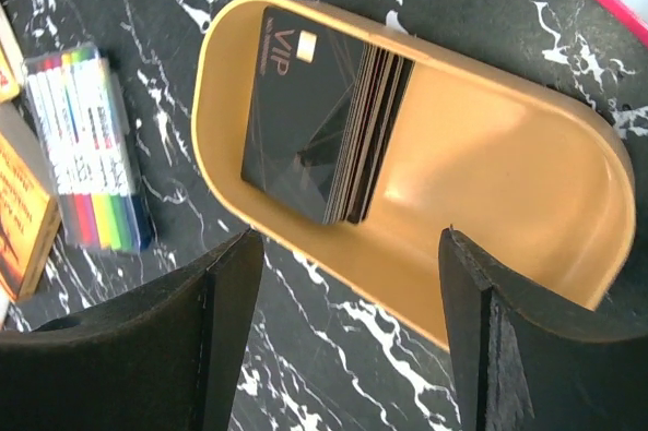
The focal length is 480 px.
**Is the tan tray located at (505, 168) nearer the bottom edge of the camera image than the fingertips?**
No

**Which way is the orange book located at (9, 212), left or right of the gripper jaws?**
Left

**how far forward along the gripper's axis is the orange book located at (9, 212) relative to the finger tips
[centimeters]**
About 17.1 cm

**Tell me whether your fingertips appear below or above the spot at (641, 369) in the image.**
Above

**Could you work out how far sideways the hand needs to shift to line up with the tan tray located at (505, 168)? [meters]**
Right: 0.063 m

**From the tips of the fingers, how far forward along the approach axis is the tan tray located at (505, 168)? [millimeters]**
About 47 mm

